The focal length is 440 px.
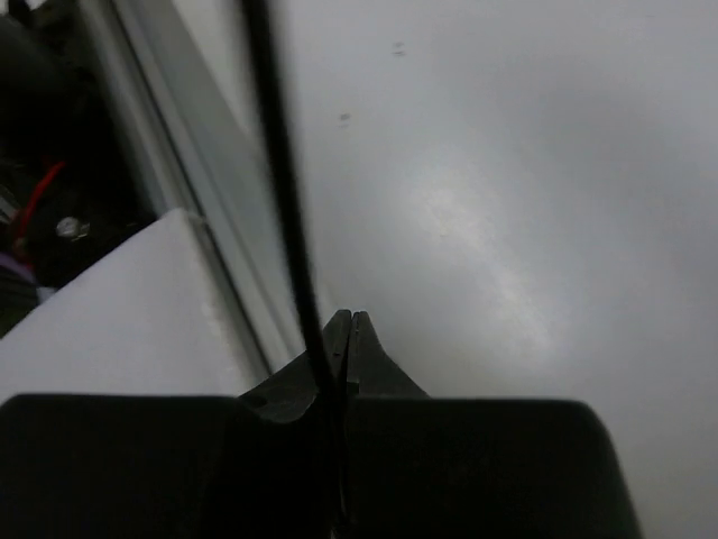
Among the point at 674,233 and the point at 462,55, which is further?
the point at 462,55

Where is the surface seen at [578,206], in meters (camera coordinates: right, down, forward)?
(0.073, -0.021, 0.153)

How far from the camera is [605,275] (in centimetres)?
14.4

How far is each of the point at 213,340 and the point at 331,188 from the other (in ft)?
0.27

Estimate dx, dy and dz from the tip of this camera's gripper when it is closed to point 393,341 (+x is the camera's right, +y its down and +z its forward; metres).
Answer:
(0.015, 0.009, 0.012)

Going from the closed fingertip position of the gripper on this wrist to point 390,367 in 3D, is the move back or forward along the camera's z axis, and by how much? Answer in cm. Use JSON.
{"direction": "back", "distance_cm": 5.4}

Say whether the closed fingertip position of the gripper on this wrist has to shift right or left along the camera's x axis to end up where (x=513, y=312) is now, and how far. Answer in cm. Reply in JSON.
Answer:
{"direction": "right", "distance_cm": 5.5}

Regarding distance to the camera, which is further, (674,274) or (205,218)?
(205,218)

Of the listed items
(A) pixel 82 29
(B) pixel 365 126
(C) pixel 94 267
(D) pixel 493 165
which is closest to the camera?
(D) pixel 493 165

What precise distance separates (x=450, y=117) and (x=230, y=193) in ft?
0.34

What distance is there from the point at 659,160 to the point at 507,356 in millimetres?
85

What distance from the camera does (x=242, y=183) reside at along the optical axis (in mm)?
206

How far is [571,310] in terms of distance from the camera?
0.14m

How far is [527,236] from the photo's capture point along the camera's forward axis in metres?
0.16

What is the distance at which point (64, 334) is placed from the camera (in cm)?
21.0

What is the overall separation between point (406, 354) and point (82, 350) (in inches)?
6.05

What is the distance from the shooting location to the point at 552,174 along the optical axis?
0.522 feet

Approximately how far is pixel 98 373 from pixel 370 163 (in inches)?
6.04

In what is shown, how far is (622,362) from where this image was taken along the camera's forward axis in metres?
0.14

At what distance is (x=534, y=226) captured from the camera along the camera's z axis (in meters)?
0.16

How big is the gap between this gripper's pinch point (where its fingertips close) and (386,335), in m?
0.02

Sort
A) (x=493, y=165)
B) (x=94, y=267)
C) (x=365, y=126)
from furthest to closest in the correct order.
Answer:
(x=94, y=267)
(x=365, y=126)
(x=493, y=165)

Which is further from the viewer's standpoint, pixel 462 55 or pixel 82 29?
pixel 82 29

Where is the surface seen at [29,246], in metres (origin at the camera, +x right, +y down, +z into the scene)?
(-0.184, -0.011, 0.236)

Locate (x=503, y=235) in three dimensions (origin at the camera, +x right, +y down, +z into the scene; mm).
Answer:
(48, -11, 159)

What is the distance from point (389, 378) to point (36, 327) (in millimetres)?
215

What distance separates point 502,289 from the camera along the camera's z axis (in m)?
0.15
